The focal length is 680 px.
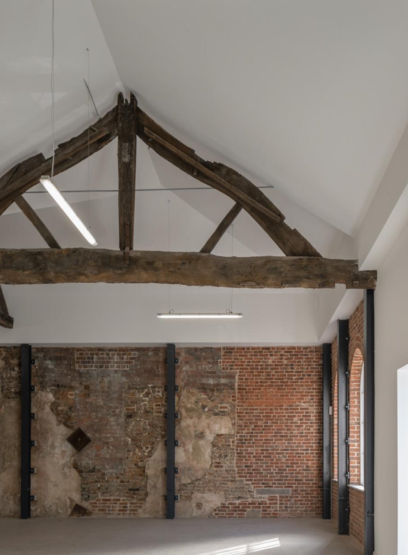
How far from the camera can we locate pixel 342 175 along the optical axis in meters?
7.11

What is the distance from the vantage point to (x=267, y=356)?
39.5ft

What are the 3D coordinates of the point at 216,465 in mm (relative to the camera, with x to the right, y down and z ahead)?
(218, 3299, 11761)

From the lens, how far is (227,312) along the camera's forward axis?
11212 mm

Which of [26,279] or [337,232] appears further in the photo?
[337,232]

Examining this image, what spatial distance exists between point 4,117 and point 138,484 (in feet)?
23.4

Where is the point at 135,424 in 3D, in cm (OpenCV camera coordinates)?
(-121, 259, 1185)

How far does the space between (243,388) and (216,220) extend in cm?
321

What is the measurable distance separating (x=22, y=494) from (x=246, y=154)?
7.30 m

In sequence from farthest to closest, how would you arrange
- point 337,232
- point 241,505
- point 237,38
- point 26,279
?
point 241,505 → point 337,232 → point 26,279 → point 237,38

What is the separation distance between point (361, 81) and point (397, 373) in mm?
3044

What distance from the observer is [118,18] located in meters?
6.33

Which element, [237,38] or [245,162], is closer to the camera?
[237,38]

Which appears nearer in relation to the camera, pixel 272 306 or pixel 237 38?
pixel 237 38

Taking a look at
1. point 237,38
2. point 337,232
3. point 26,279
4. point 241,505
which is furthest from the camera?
point 241,505

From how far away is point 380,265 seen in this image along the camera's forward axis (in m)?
7.83

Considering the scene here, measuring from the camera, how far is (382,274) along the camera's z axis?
305 inches

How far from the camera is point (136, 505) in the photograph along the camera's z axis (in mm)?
11706

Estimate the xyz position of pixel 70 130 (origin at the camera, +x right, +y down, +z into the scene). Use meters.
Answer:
(-1.60, -1.75, 8.18)

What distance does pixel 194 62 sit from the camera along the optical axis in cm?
645

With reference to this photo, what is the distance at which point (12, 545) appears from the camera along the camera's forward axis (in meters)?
9.07

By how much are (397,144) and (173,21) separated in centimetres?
222

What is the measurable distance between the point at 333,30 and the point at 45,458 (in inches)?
363
